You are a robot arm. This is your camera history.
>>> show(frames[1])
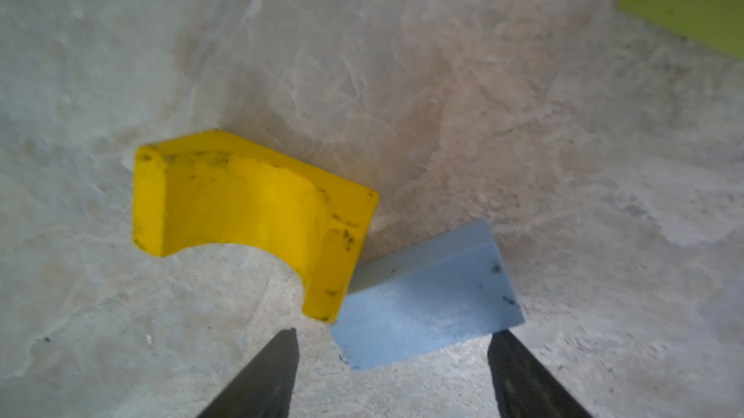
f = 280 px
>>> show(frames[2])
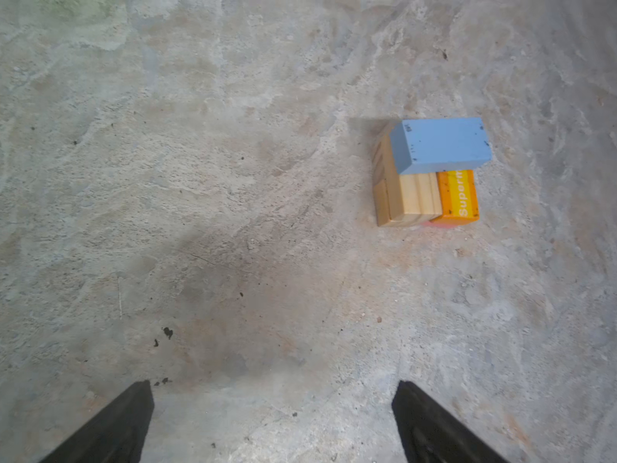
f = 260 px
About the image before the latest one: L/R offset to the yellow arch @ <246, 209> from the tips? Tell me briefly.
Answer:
4.4 cm to the left, approximately.
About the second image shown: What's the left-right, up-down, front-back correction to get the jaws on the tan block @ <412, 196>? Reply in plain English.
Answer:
About 9.5 cm to the right, 3.8 cm up and 10.6 cm forward.
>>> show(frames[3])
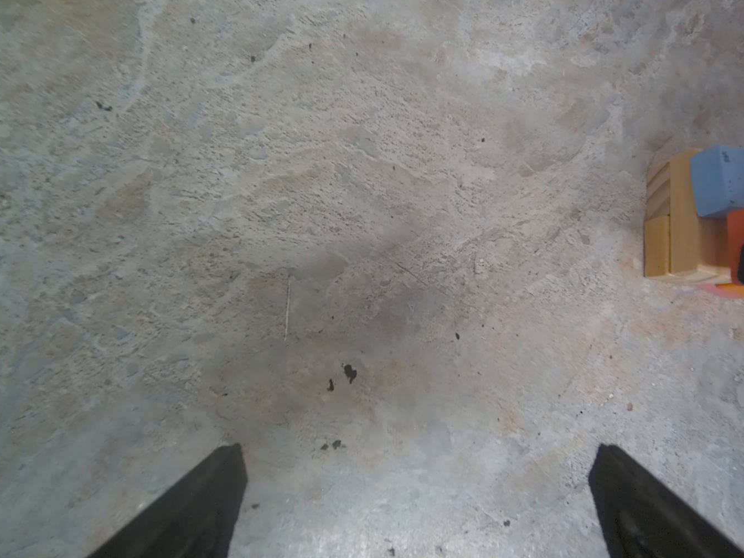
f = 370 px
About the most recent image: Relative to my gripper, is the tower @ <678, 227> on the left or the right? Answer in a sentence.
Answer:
Pretty sure it's right.
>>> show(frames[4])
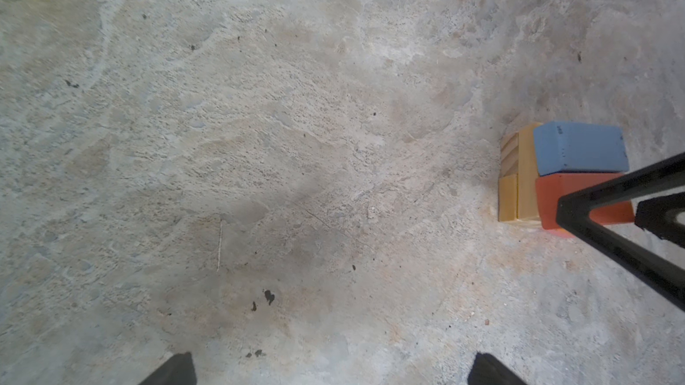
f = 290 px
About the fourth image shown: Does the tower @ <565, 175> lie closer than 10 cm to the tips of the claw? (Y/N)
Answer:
N
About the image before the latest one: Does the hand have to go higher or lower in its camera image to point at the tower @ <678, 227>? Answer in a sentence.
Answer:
It's up.
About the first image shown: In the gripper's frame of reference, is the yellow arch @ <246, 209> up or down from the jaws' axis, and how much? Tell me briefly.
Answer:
Roughly 4.1 cm up.
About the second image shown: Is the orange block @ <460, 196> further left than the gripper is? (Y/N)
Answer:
N
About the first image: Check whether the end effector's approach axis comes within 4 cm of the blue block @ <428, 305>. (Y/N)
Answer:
Y
